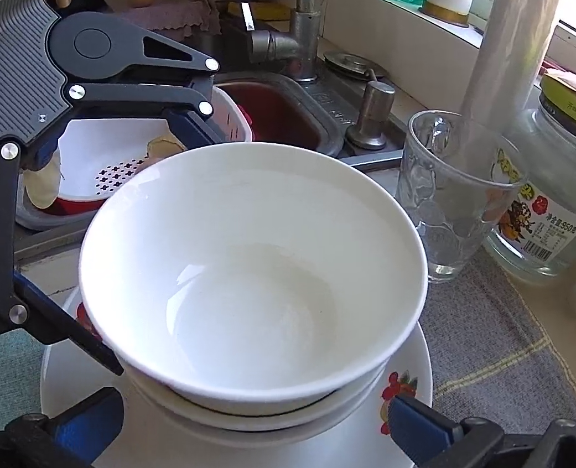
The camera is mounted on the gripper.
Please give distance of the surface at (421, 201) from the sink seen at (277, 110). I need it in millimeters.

260mm or so.

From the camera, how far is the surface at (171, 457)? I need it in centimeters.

15.8cm or so.

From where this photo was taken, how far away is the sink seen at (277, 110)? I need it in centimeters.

Roughly 44.9cm from the viewpoint.

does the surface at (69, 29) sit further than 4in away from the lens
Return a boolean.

True

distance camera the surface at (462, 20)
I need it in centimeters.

Roughly 44.1cm from the viewpoint.

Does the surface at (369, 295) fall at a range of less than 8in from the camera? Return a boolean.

True

